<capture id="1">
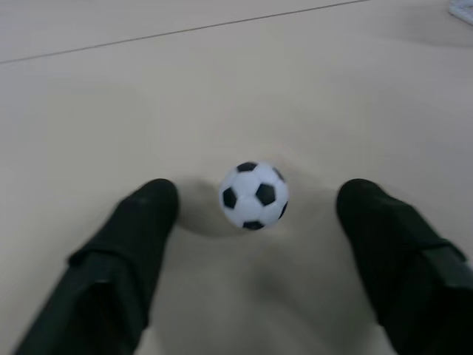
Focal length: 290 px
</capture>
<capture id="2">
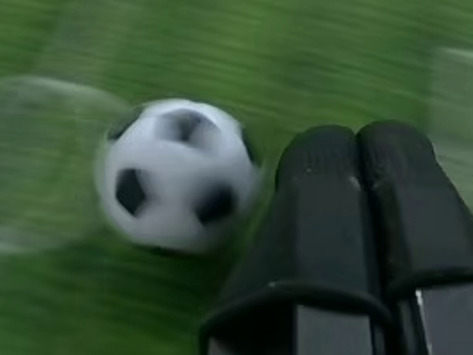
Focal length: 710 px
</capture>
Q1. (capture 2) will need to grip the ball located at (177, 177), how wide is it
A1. 2.5 centimetres

